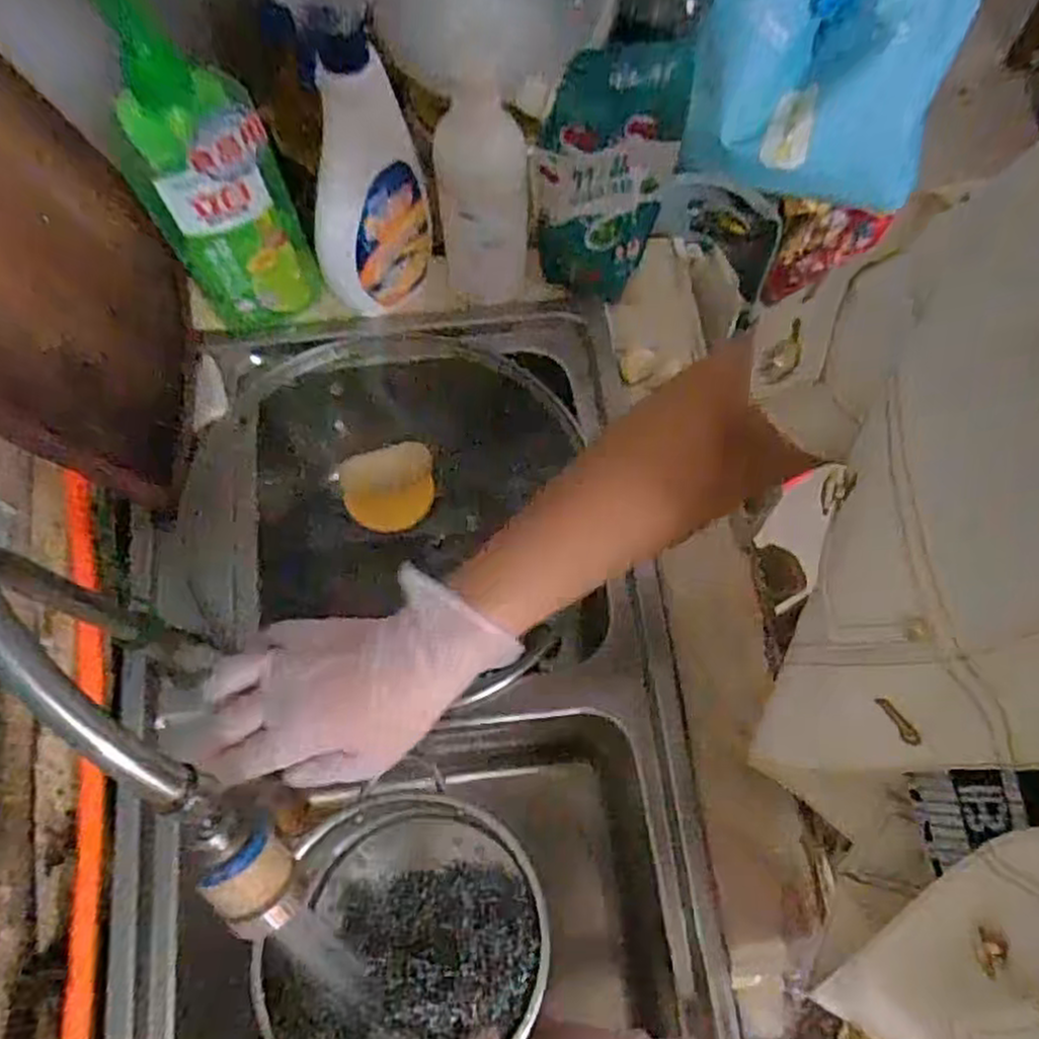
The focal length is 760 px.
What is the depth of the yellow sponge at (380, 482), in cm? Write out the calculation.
Edges: (338, 486), (435, 486)
Physical size: about 7.2 cm
Size in the image = 435 - 338 = 97 px
Distance = focal length * physical size / size in the image = 760 * 7.2 / 97 = 56.4 cm
